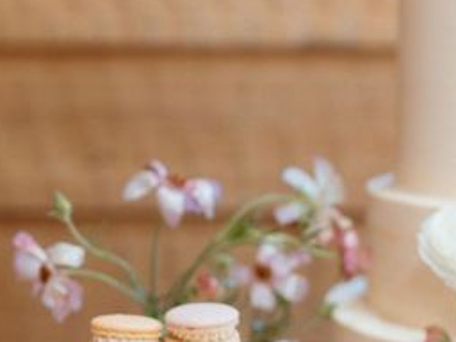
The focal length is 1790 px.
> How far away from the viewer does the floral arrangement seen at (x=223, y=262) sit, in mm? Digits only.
1297
